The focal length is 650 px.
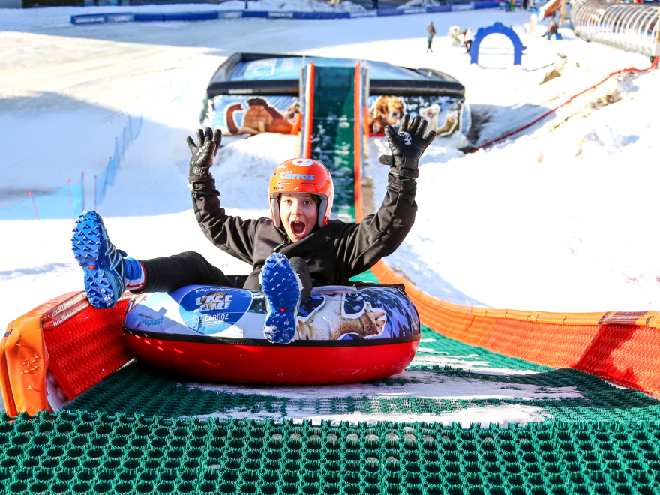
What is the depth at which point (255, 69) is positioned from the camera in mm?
13456

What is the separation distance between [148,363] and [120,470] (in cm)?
136

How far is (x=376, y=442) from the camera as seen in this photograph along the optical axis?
6.78 ft

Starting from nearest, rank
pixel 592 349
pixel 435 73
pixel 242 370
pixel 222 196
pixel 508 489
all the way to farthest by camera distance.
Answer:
pixel 508 489 < pixel 242 370 < pixel 592 349 < pixel 222 196 < pixel 435 73

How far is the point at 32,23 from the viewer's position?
25973mm

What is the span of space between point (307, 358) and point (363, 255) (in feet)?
2.17

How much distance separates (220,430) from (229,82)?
419 inches

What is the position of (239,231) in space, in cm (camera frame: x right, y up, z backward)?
(-52, 9, -377)

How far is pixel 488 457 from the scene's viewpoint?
2008 mm

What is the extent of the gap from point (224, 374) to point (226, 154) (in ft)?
30.2

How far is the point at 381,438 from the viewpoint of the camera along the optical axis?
2085mm

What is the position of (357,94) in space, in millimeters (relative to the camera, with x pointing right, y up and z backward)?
(499, 2795, -11848)

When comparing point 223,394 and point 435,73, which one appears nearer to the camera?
point 223,394

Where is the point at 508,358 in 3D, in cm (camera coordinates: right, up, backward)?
(127, -79, -462)

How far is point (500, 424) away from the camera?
2.27 metres

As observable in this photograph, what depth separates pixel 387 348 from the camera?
317cm

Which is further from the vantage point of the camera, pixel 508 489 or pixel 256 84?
pixel 256 84

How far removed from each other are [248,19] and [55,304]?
27852 millimetres

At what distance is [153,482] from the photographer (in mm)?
1828

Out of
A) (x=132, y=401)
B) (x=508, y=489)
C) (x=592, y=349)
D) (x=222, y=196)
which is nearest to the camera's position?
(x=508, y=489)

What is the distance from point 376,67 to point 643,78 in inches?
213

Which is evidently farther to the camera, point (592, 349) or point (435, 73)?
point (435, 73)

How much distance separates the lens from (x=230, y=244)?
149 inches
